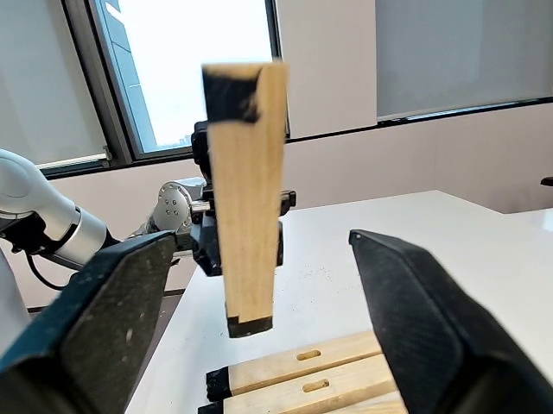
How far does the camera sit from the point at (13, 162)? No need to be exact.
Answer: roughly 26 cm
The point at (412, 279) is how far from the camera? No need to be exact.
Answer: roughly 6 cm
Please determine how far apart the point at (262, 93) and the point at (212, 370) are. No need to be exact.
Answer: roughly 37 cm
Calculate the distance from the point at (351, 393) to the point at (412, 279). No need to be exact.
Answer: roughly 28 cm
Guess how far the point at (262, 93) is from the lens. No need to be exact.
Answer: roughly 8 cm
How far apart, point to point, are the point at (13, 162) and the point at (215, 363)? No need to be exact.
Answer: roughly 33 cm
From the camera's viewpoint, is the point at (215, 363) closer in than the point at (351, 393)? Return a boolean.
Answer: false
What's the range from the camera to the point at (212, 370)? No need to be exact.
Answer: roughly 35 cm
